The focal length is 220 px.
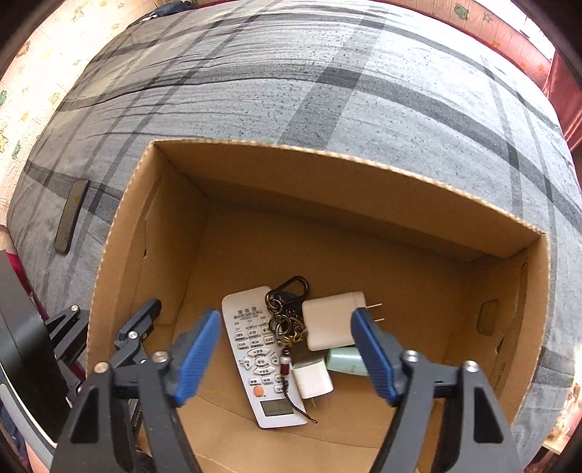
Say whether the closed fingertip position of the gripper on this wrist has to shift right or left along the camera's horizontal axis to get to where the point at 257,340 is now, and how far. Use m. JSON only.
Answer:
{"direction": "left", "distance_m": 0.026}

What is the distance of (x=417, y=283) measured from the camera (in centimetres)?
18.4

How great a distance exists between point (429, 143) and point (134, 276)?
342 millimetres

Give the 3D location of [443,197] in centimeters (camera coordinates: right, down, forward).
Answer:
(8.4, -2.9, 9.6)

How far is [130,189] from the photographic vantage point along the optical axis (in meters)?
0.127

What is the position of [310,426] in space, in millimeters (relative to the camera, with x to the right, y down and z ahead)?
(22, 171, 171)

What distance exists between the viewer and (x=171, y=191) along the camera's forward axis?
0.168 m

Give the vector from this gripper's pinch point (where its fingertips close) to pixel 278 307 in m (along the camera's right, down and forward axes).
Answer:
(-0.008, 0.007, 0.046)

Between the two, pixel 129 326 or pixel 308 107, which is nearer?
pixel 129 326

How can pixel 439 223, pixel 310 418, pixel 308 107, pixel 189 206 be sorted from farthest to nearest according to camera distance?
1. pixel 308 107
2. pixel 189 206
3. pixel 310 418
4. pixel 439 223

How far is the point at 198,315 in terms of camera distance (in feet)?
0.695

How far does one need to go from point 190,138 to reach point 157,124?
0.349ft

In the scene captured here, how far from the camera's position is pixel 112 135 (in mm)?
307

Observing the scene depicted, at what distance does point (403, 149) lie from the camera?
215mm

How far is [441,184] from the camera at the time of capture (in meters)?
0.091

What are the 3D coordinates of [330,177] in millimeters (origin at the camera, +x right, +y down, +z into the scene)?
(24, -42, 118)

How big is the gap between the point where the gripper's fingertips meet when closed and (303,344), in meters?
0.063

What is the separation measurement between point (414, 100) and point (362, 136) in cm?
13.1

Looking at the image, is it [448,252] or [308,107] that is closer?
[448,252]

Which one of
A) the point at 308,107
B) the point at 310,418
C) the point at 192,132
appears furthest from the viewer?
the point at 192,132

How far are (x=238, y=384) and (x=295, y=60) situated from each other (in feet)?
1.535

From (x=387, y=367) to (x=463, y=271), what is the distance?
182mm

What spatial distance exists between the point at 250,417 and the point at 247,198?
8.49 inches

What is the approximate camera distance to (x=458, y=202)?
94 millimetres

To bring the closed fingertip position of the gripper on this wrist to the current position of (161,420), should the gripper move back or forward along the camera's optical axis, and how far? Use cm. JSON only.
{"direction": "back", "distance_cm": 8.8}

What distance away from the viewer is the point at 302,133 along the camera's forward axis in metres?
0.237

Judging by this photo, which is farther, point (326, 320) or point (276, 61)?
point (276, 61)
